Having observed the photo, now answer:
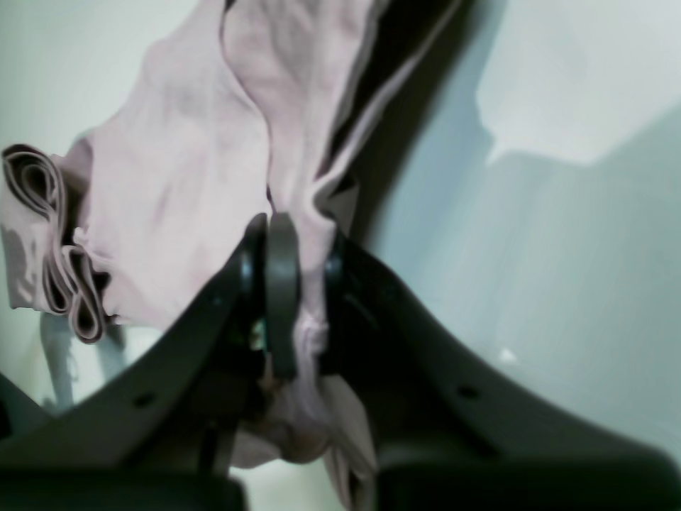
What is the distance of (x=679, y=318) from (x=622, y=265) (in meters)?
0.02

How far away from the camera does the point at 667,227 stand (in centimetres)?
10.3

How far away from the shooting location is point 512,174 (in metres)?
0.12

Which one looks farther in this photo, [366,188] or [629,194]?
[366,188]

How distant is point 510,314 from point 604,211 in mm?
38

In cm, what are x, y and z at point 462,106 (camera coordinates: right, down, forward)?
(3.9, -4.8, 13.0)

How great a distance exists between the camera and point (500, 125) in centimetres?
12.4

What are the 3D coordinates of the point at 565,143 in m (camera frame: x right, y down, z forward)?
(0.062, -0.031, 0.115)

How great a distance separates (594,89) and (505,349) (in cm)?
7.7

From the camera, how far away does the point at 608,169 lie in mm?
109

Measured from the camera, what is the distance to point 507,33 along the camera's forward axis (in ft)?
0.39

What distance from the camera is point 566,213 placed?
11.6 centimetres

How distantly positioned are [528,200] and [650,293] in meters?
0.04

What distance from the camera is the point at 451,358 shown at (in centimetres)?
6.8

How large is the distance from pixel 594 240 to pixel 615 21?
0.06 meters

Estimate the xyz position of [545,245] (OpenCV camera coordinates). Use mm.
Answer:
(59, -3, 120)

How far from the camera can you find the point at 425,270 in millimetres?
142

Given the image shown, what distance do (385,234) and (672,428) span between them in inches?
3.74

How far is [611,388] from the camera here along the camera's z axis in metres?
0.11
